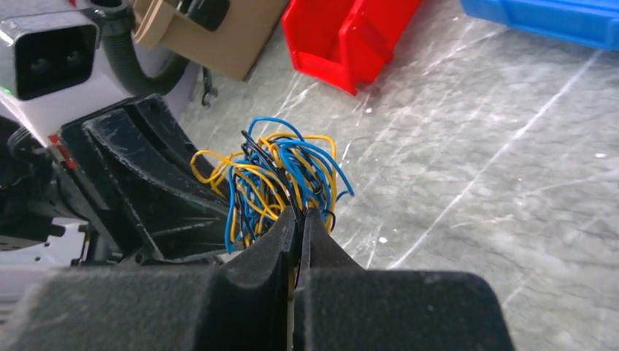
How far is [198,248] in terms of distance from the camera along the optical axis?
0.669 feet

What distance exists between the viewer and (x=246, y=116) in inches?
20.56

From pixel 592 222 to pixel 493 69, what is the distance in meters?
0.14

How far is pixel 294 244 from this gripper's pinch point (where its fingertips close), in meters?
0.05

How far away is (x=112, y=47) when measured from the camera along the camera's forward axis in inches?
18.36

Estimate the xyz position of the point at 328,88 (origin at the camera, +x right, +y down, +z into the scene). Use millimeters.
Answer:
(17, -110, 407)

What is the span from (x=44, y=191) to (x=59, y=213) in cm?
1.7

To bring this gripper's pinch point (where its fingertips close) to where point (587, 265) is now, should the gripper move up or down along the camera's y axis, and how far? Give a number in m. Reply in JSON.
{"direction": "down", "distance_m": 0.039}

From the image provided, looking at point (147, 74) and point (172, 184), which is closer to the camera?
point (172, 184)

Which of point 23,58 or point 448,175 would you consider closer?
point 23,58

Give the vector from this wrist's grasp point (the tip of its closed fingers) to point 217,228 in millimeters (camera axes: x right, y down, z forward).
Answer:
(-55, 15, 47)

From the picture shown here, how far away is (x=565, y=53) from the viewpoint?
0.24m

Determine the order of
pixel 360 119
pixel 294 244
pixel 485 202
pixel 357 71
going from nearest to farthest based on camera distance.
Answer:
pixel 294 244 < pixel 485 202 < pixel 357 71 < pixel 360 119

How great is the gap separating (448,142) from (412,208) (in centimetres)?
6.7

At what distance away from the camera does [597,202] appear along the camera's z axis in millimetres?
204

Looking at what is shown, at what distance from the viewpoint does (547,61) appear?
244 mm

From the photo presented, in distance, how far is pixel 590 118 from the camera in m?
0.22

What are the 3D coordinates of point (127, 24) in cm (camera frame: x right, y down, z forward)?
(-26.6, -21.1, 44.4)

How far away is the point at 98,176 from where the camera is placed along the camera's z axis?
175 millimetres

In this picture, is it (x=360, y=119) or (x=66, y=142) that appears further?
(x=360, y=119)

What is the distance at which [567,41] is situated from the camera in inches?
9.42

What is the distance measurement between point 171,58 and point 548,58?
2.204 feet

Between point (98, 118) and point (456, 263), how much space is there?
0.26 m

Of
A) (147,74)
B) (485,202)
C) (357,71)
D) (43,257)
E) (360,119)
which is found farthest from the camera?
(147,74)

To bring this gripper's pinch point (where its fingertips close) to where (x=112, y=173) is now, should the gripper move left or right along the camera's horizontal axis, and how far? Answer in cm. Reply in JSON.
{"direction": "left", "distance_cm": 10.9}

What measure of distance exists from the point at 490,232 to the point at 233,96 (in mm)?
469

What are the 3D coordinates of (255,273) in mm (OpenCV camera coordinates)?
(-14, 23, 73)
